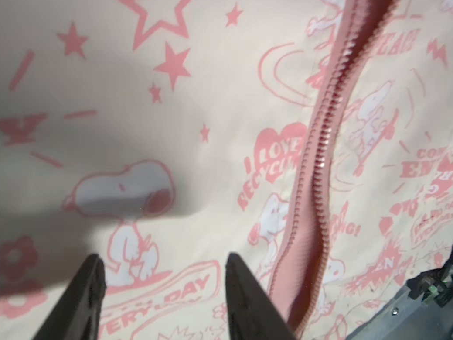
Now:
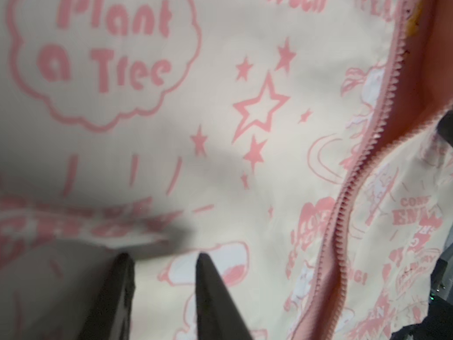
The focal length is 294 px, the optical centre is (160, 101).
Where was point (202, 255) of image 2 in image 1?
moved
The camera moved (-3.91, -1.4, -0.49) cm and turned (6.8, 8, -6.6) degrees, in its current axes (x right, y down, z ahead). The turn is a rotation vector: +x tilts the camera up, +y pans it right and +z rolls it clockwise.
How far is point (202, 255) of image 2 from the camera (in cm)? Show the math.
Same point in image 1: it moved, so can't triangulate
Depth ≈ 9.1 cm
